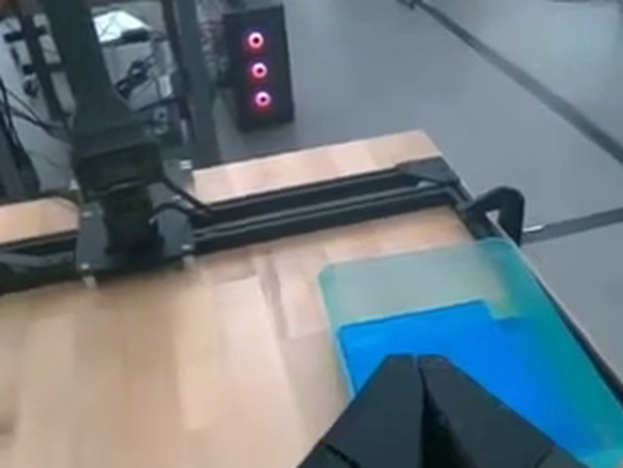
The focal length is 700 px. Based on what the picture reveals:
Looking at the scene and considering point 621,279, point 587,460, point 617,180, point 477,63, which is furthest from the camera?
point 477,63

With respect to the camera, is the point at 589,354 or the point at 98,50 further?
the point at 98,50

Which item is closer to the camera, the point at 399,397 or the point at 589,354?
the point at 399,397

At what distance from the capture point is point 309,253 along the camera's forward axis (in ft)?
2.52

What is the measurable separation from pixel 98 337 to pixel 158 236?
0.457 ft

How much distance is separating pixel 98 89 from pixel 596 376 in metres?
0.53

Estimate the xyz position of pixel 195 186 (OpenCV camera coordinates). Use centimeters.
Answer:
(-14.7, -5.9, 90.3)

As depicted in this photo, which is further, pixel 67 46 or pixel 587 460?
pixel 67 46

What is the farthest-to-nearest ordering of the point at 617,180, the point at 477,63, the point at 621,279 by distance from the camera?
the point at 477,63, the point at 617,180, the point at 621,279

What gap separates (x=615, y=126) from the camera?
2673 mm

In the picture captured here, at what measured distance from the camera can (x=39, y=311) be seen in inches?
28.44

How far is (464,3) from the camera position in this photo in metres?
3.94

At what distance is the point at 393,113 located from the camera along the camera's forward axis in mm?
2890

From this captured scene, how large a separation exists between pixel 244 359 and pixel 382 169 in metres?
0.35

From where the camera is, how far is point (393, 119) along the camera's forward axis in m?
2.85

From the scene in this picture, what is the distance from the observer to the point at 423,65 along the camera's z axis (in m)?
3.28

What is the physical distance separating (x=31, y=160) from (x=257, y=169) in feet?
5.60

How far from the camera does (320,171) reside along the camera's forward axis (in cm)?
90.9

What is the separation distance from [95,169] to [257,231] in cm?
18.4

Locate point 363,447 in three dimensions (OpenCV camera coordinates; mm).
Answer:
(5, 22, 72)

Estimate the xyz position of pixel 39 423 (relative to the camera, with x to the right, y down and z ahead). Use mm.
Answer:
(-232, 163, 600)

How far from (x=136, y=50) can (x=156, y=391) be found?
2.38 metres

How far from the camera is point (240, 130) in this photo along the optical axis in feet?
9.40
